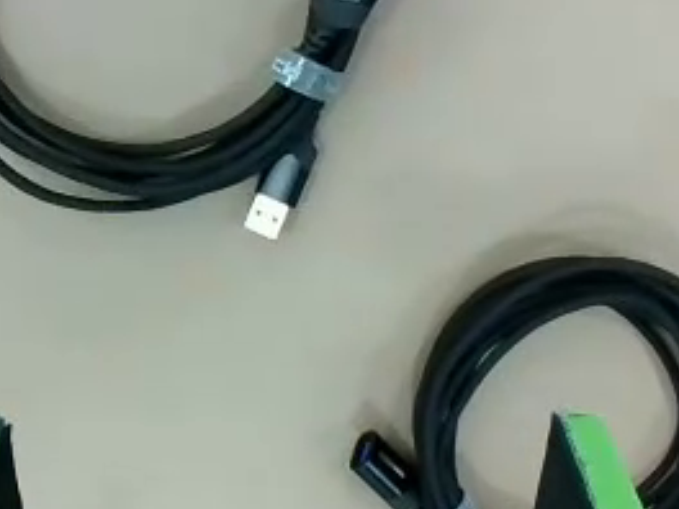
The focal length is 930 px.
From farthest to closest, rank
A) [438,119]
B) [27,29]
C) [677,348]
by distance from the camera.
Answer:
[677,348], [438,119], [27,29]

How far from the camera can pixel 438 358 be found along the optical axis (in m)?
0.323

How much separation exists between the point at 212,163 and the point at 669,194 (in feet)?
0.541

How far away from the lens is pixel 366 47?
0.988 ft

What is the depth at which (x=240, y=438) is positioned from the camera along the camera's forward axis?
33.7cm

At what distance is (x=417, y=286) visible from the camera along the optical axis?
12.86 inches

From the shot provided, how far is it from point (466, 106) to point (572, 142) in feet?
0.133

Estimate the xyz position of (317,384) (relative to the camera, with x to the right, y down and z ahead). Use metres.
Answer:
(-0.008, 0.047, 0.334)

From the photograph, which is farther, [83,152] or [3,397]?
[3,397]

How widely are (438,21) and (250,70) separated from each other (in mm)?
64

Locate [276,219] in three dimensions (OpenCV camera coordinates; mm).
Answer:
(-21, -12, 309)

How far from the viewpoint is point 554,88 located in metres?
0.311

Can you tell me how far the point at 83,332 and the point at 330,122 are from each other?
11.4 centimetres

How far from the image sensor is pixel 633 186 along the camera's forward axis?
0.324 metres

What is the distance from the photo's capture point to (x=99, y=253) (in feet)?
1.024

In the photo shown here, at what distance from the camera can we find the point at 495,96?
31.0 cm

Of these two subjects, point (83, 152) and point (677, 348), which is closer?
point (83, 152)
